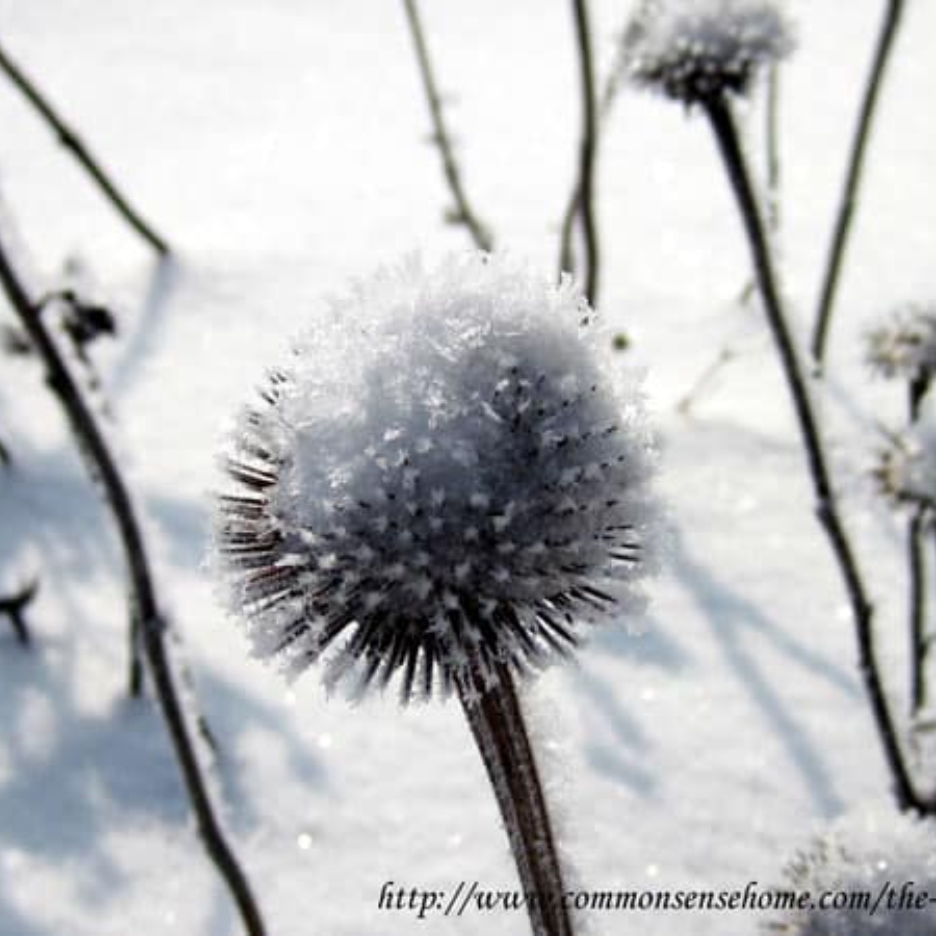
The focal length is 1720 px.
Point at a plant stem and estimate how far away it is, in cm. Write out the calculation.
Position in the image: (814, 448)
Edge pixels: (720, 98), (907, 803)
Size in pixels = sqrt((907 - 720)**2 + (803 - 98)**2) = 729 px
True size ~ 13.0 cm
Depth = focal length * true size / size in pixels = 1720 * 13.0 / 729 = 30.7 cm
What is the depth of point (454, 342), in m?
0.194
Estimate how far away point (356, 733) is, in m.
0.361
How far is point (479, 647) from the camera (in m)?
0.200
